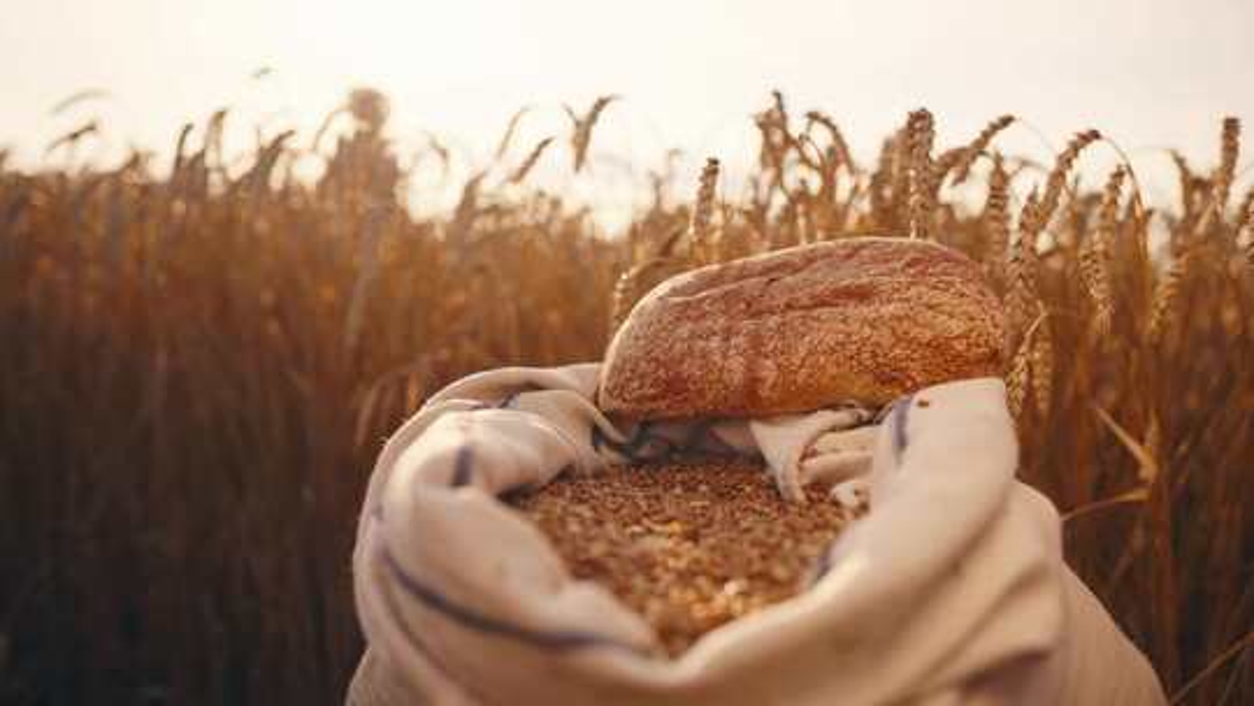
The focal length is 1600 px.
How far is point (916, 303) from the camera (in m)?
0.986
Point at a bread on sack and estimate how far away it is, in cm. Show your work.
Pixel: (806, 330)
Endpoints: (602, 368), (997, 303)
Size in the image = √((997 − 602)² + (368 − 303)²) = 400 px
Actual size ≈ 25.0 cm
Distance = focal length × actual size / size in the image = 1600 × 25.0 / 400 = 100.0 cm
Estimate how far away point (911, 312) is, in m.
0.984
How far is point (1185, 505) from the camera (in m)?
1.259
